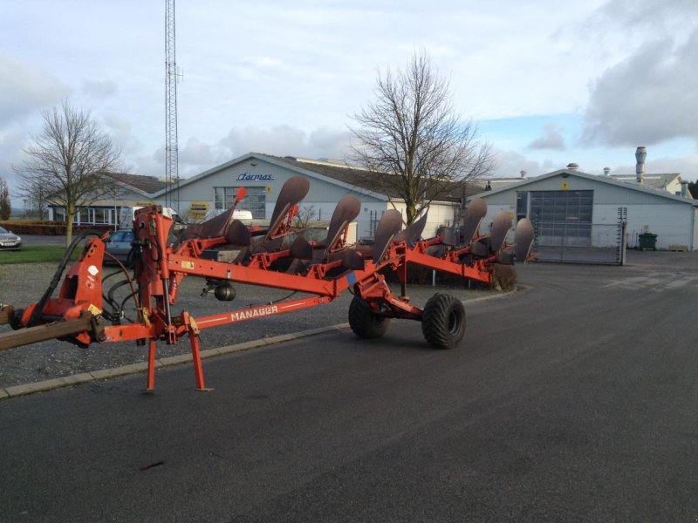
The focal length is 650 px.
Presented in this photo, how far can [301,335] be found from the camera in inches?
434

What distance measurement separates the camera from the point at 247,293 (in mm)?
16766

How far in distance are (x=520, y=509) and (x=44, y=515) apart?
10.4ft

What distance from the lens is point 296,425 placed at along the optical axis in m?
6.12

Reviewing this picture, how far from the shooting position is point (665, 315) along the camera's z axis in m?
14.0

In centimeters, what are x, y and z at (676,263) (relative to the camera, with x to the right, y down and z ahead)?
(1636, 11, 3234)

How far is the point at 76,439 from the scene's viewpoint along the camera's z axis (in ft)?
18.6

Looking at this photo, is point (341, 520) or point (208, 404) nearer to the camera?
point (341, 520)

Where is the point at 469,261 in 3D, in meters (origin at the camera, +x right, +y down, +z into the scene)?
(2.05, 0.01, 11.02)

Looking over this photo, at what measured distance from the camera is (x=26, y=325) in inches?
210

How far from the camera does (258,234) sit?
26.9 ft

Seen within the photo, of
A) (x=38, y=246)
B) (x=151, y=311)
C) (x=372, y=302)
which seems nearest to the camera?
(x=151, y=311)

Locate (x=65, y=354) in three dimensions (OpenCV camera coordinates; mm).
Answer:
(-3851, 1264, 8812)

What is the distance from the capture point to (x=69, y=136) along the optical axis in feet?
92.1

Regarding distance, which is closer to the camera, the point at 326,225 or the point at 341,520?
the point at 341,520

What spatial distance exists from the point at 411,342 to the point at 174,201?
42564mm

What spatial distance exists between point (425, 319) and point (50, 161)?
23514mm

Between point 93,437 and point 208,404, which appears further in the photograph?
point 208,404

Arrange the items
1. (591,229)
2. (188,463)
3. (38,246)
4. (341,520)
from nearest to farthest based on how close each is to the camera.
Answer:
(341,520) < (188,463) < (38,246) < (591,229)

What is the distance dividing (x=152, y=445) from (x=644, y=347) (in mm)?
7852

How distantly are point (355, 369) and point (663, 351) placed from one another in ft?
15.9

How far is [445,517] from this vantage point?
423cm

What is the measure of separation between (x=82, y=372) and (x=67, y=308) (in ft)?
9.62
